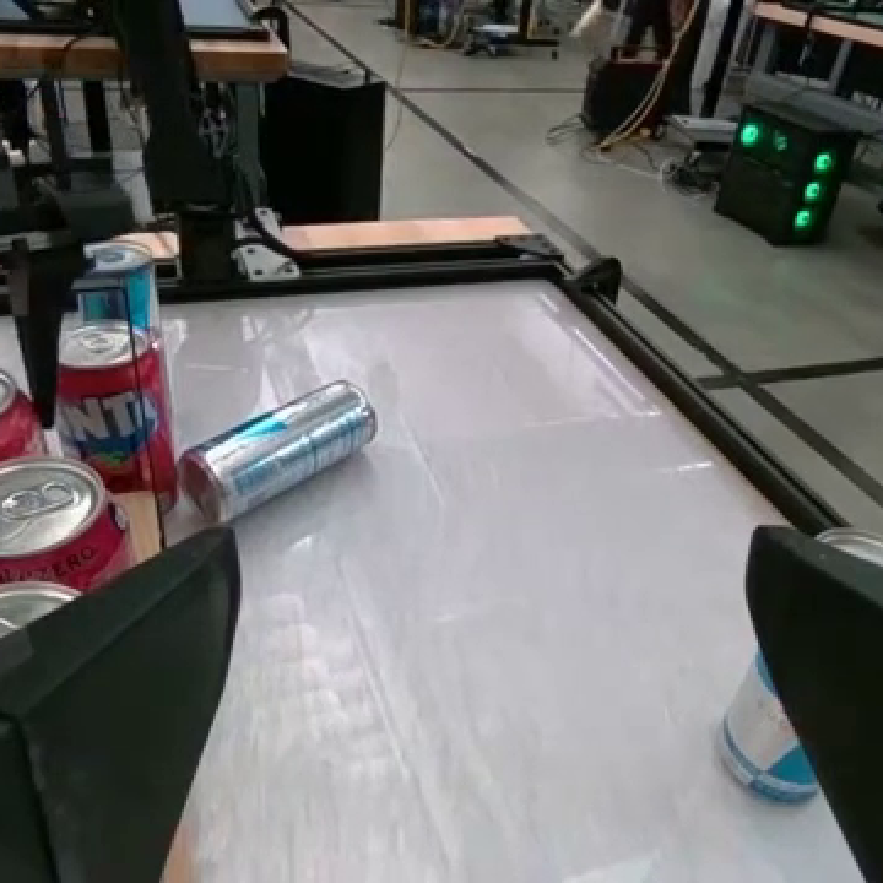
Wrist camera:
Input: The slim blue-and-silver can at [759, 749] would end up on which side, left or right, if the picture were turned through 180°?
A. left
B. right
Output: A.
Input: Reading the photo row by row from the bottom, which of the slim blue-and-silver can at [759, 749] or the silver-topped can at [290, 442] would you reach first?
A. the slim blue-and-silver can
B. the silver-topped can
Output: A.
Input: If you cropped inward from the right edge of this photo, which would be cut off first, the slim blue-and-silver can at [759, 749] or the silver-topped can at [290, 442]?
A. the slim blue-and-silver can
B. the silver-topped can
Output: A.
